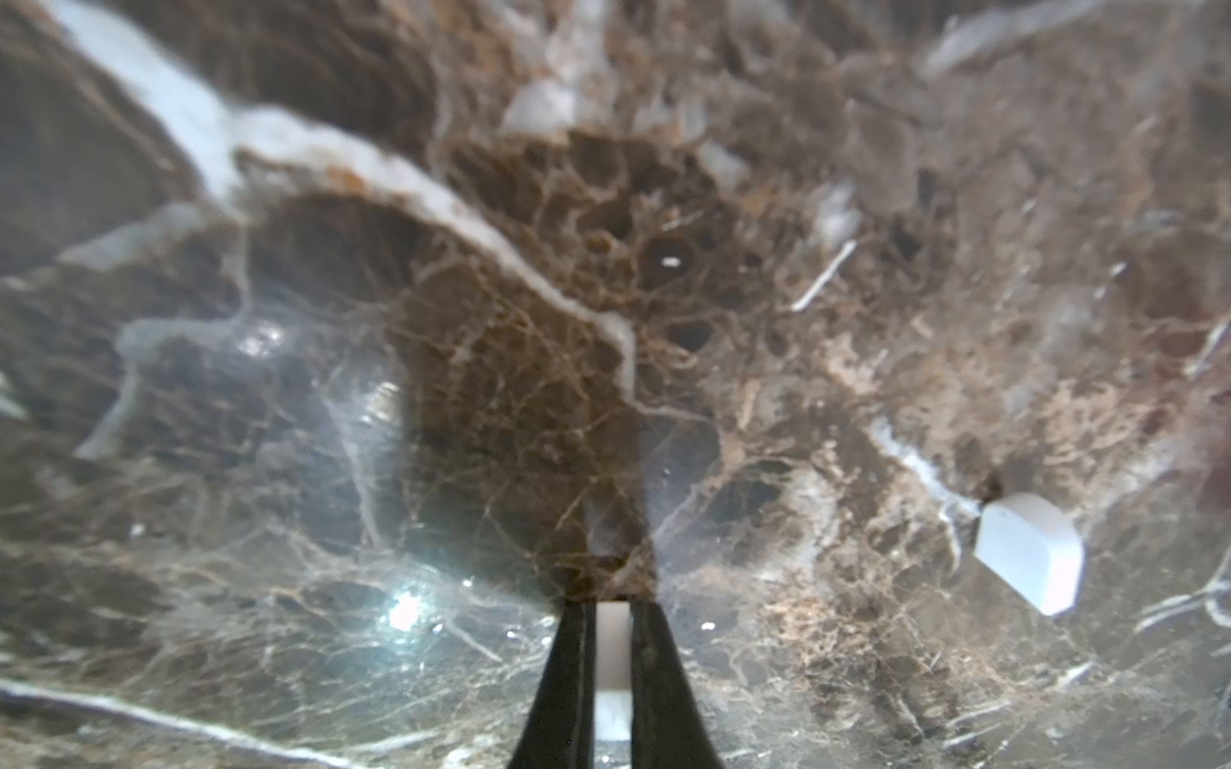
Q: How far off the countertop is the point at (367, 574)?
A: 0 mm
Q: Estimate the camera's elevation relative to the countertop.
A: 62 mm
